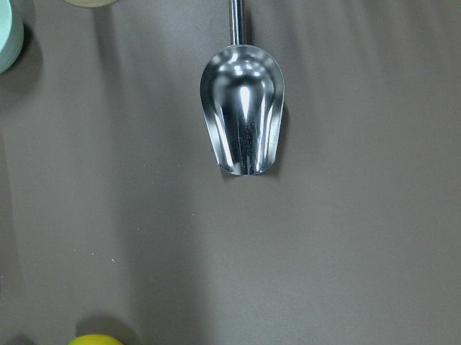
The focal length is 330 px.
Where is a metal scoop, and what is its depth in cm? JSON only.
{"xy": [243, 107], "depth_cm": 38.2}
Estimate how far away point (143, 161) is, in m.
0.420
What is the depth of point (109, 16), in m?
0.440
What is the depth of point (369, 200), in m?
0.395
